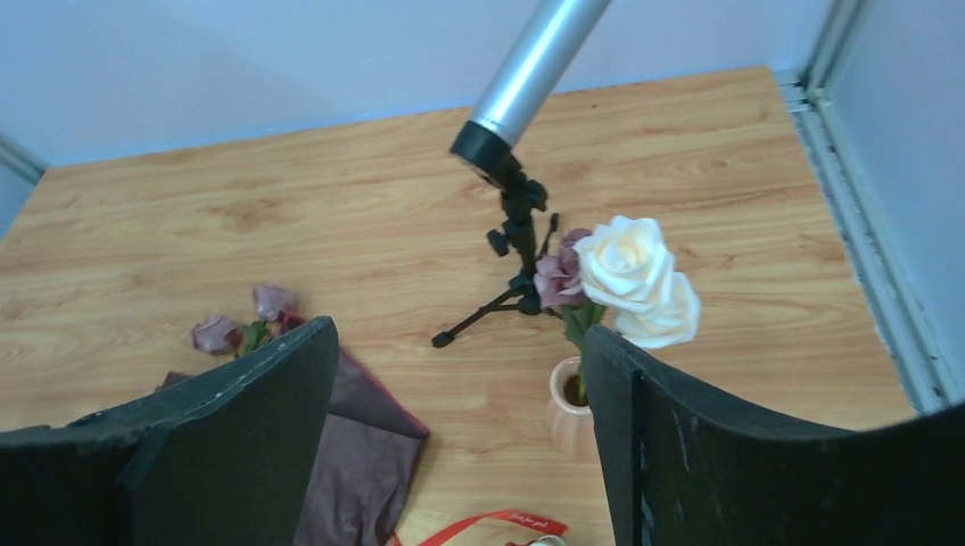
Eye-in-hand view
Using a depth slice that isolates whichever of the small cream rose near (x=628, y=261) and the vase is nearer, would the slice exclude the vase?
yes
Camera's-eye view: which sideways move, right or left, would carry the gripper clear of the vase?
left
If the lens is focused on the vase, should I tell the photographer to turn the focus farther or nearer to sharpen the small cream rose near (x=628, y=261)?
nearer
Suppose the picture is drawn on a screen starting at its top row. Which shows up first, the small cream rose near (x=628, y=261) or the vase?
the small cream rose
